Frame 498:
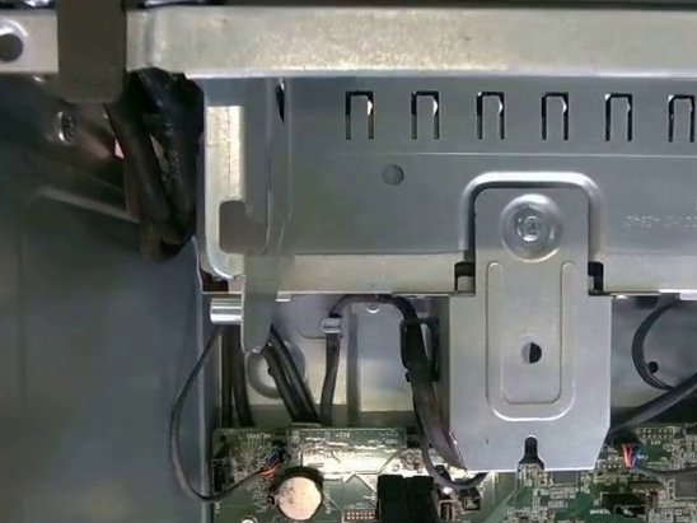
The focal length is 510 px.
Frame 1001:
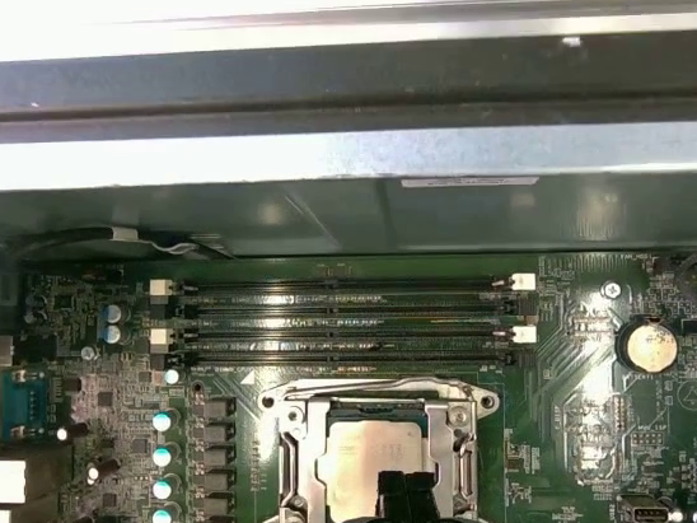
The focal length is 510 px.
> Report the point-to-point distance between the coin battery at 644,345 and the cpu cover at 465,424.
0.080 metres
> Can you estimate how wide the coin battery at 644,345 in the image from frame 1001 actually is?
0.024 metres
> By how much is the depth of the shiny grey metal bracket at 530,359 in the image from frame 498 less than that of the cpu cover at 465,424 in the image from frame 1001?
0.060 metres
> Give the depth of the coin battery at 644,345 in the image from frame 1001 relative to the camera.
0.205 metres
